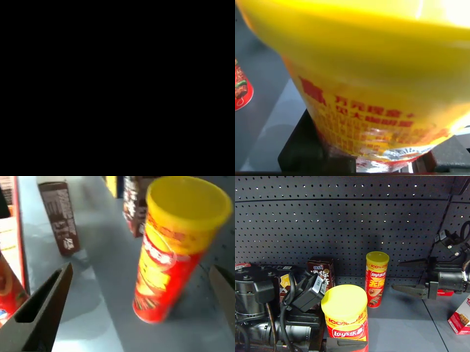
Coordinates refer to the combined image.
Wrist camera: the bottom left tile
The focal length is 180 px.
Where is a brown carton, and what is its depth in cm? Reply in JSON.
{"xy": [59, 216], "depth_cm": 30.7}
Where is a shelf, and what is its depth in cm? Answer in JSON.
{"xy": [103, 290], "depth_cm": 34.1}
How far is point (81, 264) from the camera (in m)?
0.370
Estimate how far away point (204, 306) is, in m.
0.328
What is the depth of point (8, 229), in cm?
42.2
